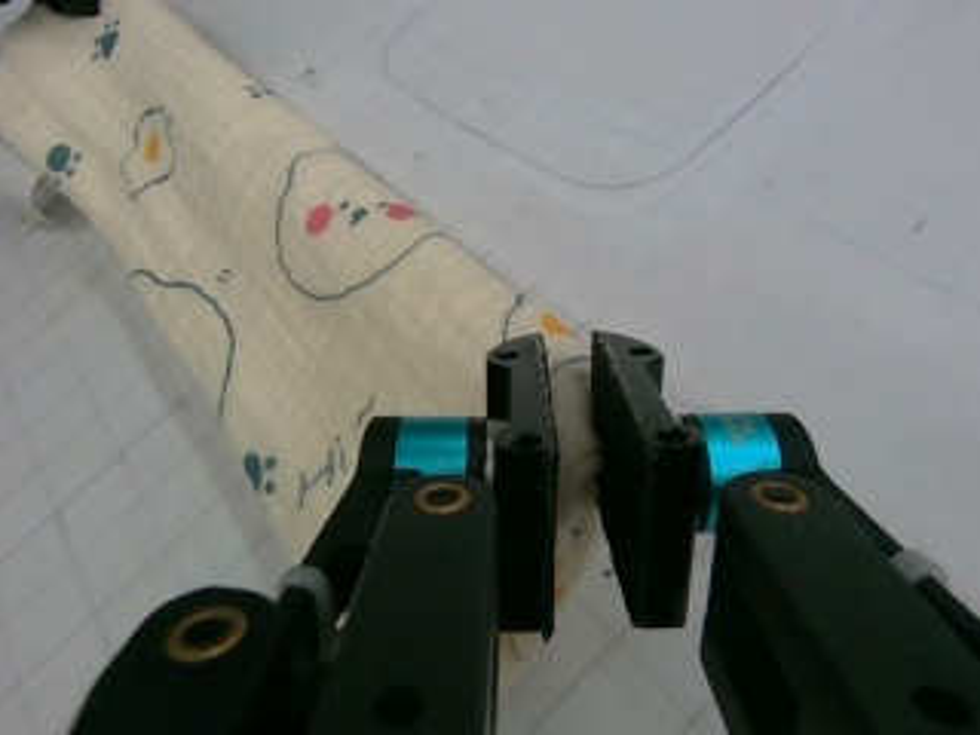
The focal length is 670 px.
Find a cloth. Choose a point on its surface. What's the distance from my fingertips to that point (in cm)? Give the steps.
Where the fingertips would meet: pixel (551, 405), depth ≈ 11.2 cm
Cloth: pixel (329, 313), depth ≈ 15.0 cm
Forward = object depth - fingertip depth = 15.0 - 11.2 = 3.8 cm
Right of the fingertips ≈ -4.7 cm
Down from the fingertips ≈ -1.8 cm
Distance = √(forward² + right² + down²) = √(3.8² + (-4.7)² + (-1.8)²) = 6.3 cm
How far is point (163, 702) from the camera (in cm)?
4.7
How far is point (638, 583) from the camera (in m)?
0.08
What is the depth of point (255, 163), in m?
0.19
